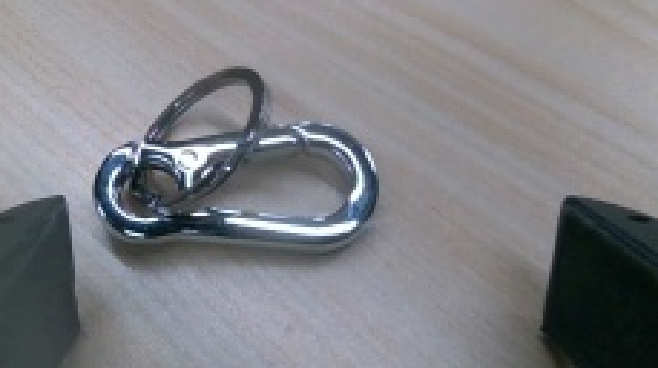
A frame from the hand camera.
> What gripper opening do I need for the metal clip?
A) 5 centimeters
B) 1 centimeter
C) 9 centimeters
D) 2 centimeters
A
